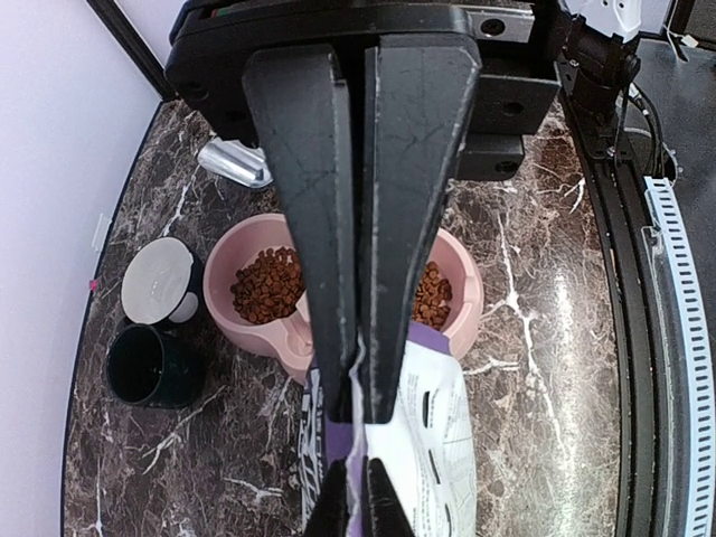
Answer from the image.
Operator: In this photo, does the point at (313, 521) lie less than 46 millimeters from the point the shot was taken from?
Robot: No.
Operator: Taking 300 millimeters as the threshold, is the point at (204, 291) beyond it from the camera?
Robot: Yes.
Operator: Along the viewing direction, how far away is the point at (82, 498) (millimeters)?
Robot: 387 millimeters.
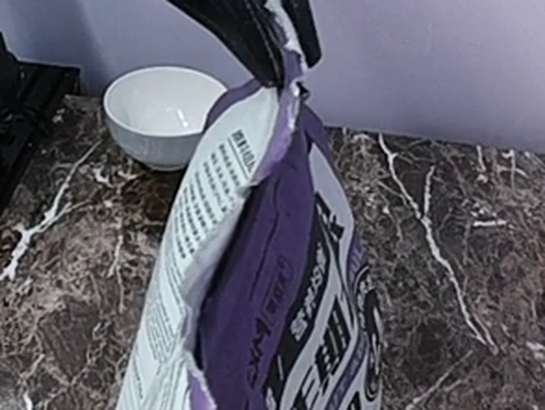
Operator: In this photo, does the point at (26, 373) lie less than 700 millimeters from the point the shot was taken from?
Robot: Yes.
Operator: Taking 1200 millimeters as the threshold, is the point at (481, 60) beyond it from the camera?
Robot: No.
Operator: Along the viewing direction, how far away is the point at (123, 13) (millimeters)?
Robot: 680 millimeters.
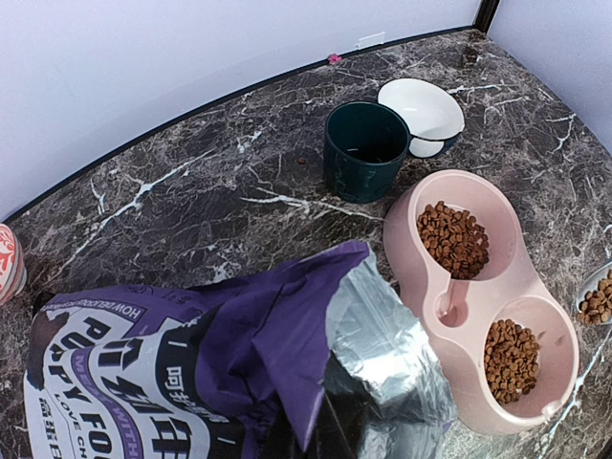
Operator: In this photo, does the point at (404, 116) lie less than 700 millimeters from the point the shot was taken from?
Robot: Yes.
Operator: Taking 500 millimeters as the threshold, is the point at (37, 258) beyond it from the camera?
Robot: No.
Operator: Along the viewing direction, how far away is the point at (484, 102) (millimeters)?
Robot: 458 millimeters.
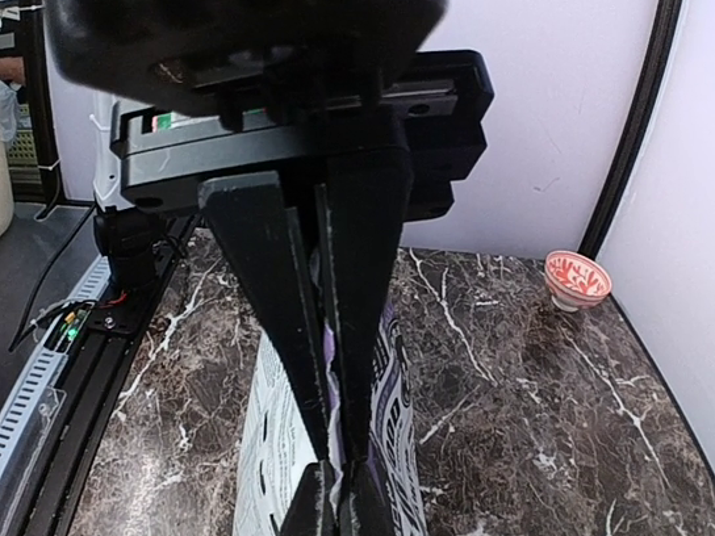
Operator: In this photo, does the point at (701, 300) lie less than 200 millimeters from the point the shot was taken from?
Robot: No.
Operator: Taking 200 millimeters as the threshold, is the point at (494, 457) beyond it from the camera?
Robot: Yes.
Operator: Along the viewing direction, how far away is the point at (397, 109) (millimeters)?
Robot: 109 millimeters.
